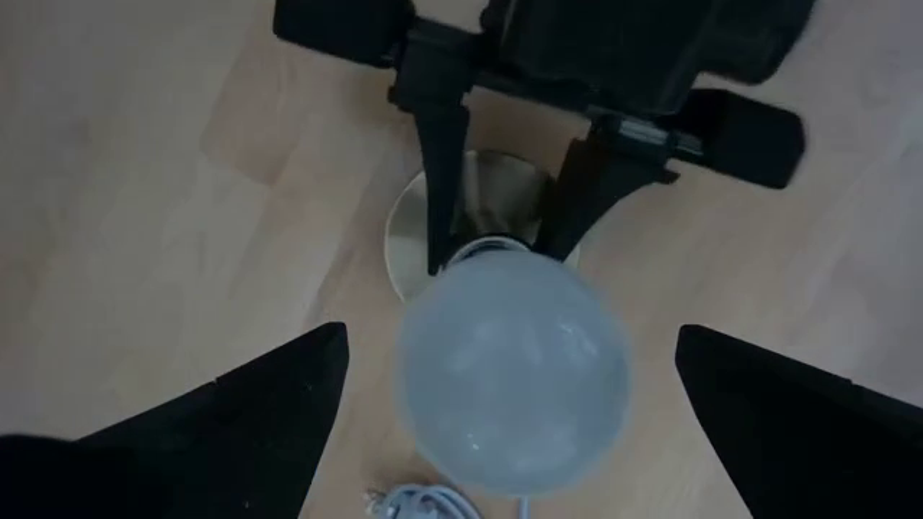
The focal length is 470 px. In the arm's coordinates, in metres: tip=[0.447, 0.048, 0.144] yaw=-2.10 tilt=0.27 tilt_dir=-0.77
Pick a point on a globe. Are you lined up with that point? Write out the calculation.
Globe: pixel (514, 366)
Where the gripper would land: (510, 341)
Error right in the image ≈ -0.001 m
Error up in the image ≈ -0.004 m
Image right, in the arm's axes = (cos(yaw), sin(yaw)) = (cos(-2.10), sin(-2.10)) = (-0.505, -0.863)
Image up, in the arm's axes = (-sin(yaw), cos(yaw)) = (0.863, -0.505)
Move = error right × image right + error up × image up = -0.001 × (-0.505, -0.863) + (-0.004) × (0.863, -0.505) = (-0.003, 0.003) m
Target = tip + move = (0.447, 0.048) + (-0.003, 0.003) = (0.444, 0.051) m
Distance to move = √((-0.003)² + 0.003²) = 0.004 m
Lined up (within 0.02 m)? 0.004 < 0.02, so yes
